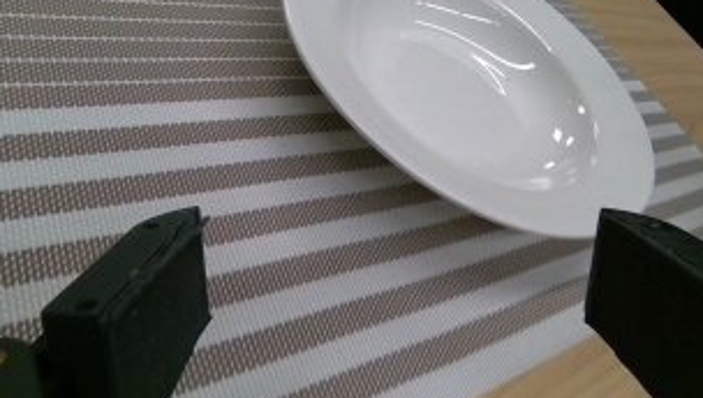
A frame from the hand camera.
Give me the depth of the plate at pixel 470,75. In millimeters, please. The plate at pixel 470,75 sits about 300 mm away.
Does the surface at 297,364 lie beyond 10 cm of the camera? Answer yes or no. Yes
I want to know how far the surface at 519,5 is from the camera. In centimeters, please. Close to 31.6 cm.
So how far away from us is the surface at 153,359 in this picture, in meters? The depth is 0.076 m.
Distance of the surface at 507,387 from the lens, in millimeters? 193 mm or so.
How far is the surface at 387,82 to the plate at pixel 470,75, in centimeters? Around 6.7 cm.
